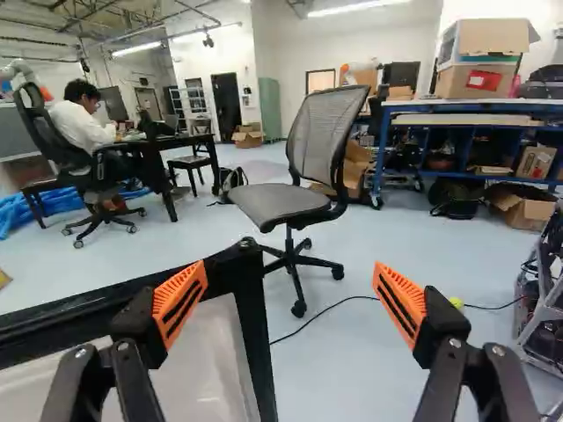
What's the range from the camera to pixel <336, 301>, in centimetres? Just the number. 116.7
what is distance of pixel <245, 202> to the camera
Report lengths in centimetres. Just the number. 104.8
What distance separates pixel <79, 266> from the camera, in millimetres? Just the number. 1496
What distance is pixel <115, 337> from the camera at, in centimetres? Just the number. 10.1
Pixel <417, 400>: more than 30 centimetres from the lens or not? Yes
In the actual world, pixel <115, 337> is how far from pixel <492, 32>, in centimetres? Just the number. 235.7
